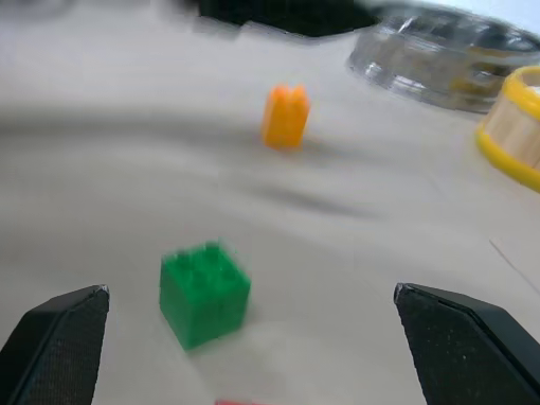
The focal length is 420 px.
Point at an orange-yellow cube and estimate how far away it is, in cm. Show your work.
Pixel: (286, 113)
Endpoints: (282, 147), (289, 86)
Size in pixels = sqrt((289 - 282)**2 + (147 - 86)**2) = 61 px
Physical size ~ 4.7 cm
Distance from the camera = focal length * physical size / size in pixels = 420 * 4.7 / 61 = 32.4 cm
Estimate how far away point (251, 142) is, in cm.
34.5
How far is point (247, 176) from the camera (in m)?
0.304
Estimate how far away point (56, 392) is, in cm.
7.0
